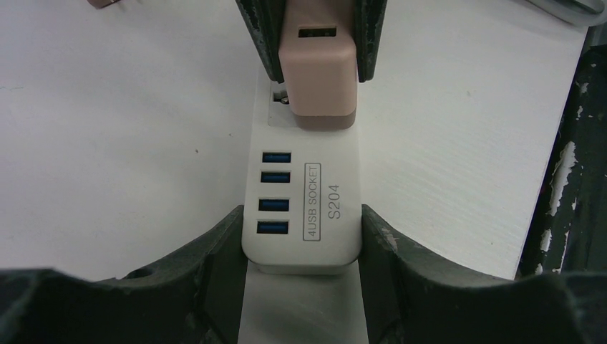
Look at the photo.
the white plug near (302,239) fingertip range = 3 centimeters
